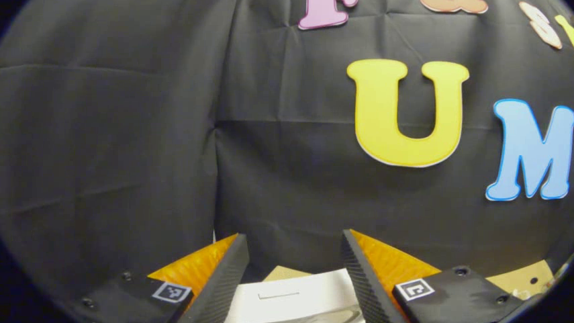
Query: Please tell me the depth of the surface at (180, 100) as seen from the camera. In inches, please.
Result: ~24.8 in
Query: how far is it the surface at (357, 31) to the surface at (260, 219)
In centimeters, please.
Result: ~80.2 cm
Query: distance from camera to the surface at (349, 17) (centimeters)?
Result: ~54.1 cm
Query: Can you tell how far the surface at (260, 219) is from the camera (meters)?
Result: ~0.750 m
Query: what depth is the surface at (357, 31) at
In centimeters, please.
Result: ~53.6 cm
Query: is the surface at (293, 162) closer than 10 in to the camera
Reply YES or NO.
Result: NO
